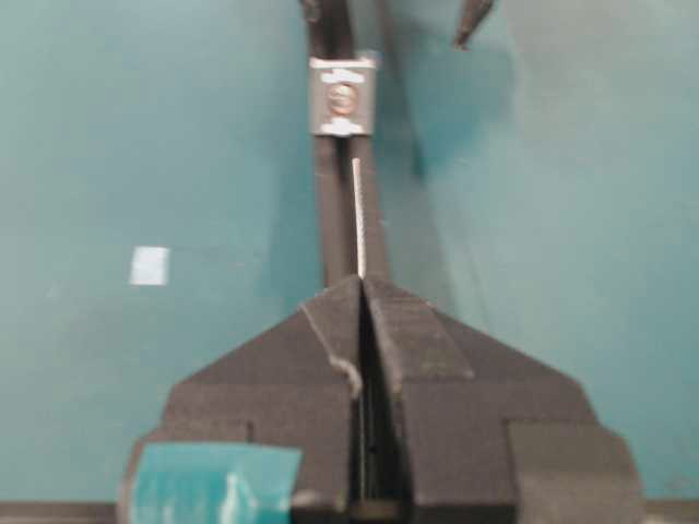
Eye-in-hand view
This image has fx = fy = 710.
The small silver bracket at (343, 84) is roughly two centimetres across.
The small silver bracket at (343, 84) sits twenty-three centimetres from the camera.
